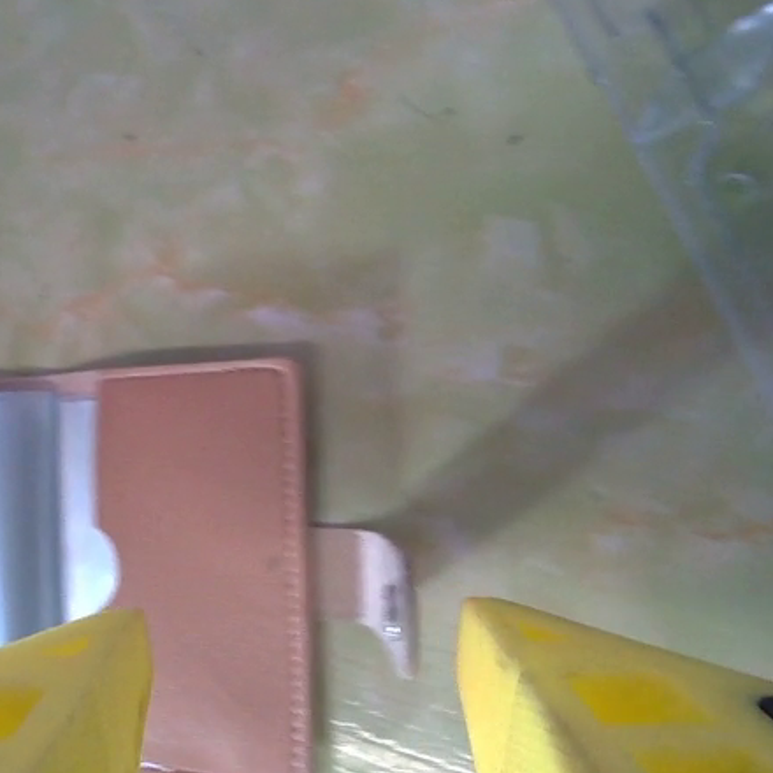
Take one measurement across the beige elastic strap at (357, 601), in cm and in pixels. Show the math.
Physical size ≈ 2.3 cm
Endpoints: (317, 606), (411, 596)
Size in the image = √((411 − 317)² + (606 − 596)²) = 95 px
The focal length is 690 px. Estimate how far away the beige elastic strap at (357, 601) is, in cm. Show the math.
Depth = focal length × physical size / size in the image = 690 × 2.3 / 95 = 16.7 cm
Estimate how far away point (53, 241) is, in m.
0.206
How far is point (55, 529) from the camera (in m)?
0.193
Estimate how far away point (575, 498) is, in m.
0.144
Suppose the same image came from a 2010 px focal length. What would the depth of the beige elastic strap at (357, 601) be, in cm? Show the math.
Depth = focal length × physical size / size in the image = 2010 × 2.3 / 95 = 48.7 cm
